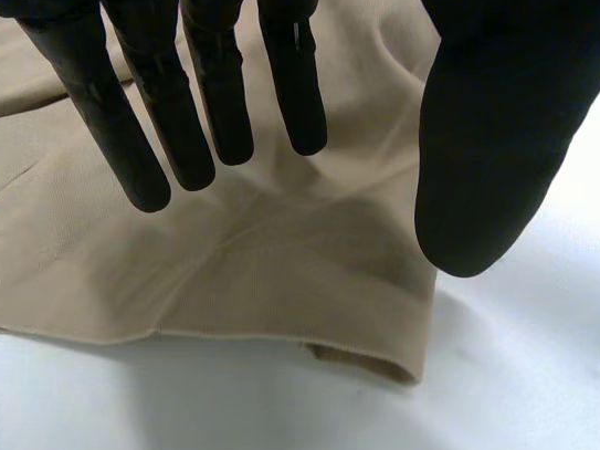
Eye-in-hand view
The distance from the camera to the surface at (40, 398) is 0.282 m.
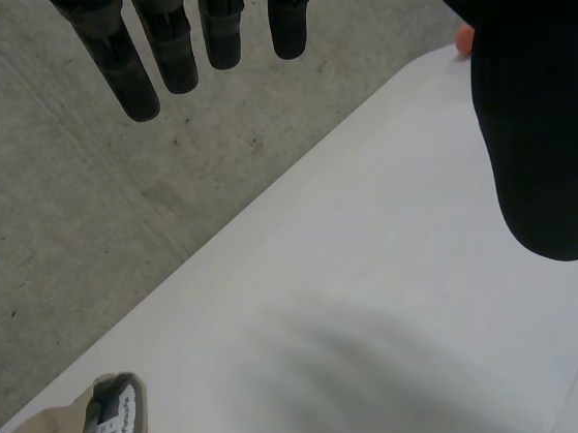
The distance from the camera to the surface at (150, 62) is 0.600 m.
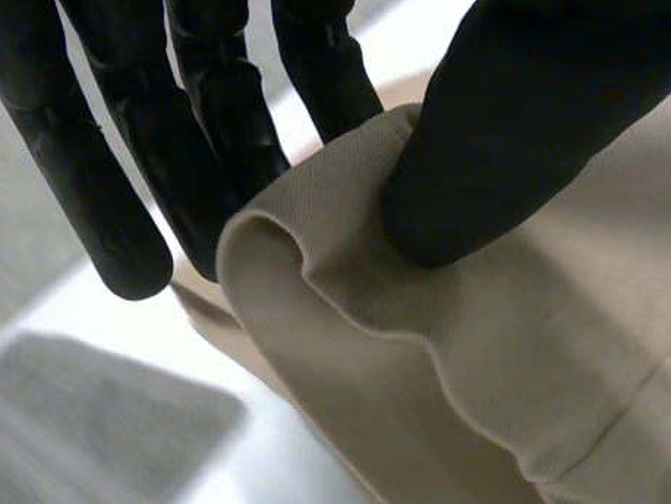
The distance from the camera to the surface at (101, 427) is 0.325 m.
